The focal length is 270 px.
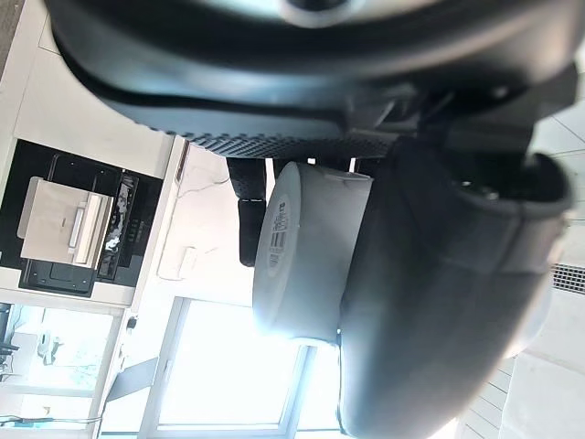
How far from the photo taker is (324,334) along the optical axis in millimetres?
77

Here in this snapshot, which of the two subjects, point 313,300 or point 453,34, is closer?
point 453,34

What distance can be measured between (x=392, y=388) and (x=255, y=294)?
60 millimetres

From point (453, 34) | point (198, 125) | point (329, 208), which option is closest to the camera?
point (453, 34)

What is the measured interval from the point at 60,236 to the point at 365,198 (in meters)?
1.34

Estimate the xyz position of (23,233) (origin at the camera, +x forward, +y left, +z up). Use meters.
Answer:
(0.988, 1.037, -0.001)

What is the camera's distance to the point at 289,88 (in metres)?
0.05

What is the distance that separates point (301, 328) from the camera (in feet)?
0.25

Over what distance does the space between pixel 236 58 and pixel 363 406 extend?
76mm

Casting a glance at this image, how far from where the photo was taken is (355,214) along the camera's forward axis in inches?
3.14

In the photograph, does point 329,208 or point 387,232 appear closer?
point 387,232

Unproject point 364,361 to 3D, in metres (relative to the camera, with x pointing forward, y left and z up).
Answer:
(0.061, -0.013, -0.029)

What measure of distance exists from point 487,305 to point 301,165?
6.5cm

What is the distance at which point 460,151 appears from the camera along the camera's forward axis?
47mm

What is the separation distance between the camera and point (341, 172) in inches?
3.69

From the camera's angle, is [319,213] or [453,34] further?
[319,213]

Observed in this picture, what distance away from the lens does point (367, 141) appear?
7.0cm

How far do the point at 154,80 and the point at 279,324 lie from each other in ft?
0.21

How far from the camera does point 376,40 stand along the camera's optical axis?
0.04 meters

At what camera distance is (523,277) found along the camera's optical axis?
0.147 ft

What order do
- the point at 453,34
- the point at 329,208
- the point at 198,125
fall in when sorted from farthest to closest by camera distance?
the point at 329,208 > the point at 198,125 > the point at 453,34

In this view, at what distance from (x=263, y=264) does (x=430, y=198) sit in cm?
6.8

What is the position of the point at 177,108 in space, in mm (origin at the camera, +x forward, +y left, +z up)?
(52, 24, 24)
